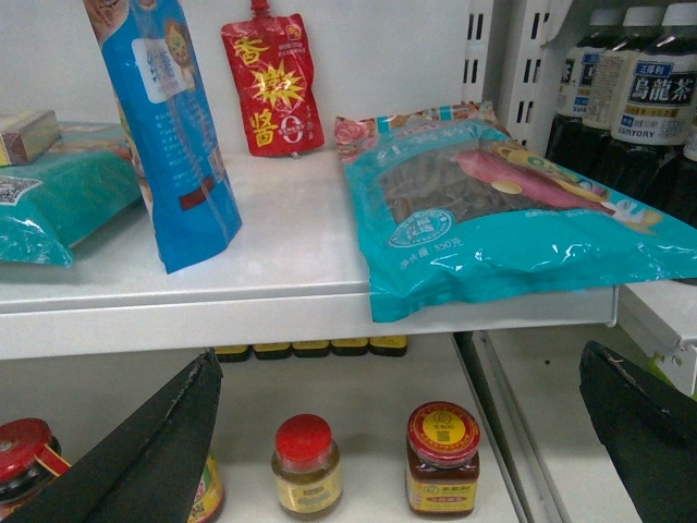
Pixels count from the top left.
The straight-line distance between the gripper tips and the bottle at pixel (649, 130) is 41.6 cm.
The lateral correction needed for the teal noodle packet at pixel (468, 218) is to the right.
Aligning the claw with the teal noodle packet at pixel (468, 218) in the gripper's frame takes 6.2 cm to the right and 4.0 cm down.
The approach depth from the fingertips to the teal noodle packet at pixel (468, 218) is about 17.8 cm.
